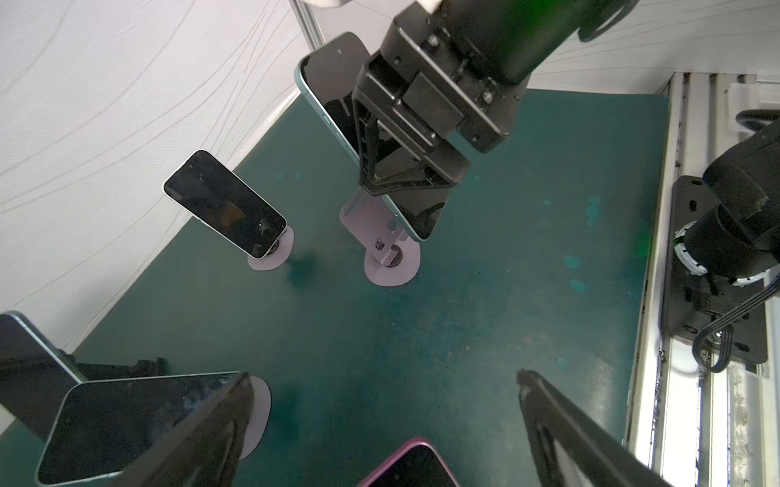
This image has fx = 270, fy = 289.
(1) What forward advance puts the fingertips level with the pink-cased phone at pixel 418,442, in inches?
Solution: 1.5
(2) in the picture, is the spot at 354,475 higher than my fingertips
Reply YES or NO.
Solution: NO
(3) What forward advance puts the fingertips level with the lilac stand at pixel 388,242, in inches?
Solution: 9.3
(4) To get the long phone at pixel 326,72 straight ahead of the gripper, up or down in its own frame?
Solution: up
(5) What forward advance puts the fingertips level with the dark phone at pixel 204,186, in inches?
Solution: 10.9
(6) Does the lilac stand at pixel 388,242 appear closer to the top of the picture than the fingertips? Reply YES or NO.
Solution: YES
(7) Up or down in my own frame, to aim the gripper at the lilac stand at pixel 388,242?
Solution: down
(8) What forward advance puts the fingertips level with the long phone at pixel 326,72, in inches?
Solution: 5.8
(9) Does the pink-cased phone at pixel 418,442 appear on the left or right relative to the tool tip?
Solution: right
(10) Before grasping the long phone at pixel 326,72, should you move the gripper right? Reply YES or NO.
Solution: NO
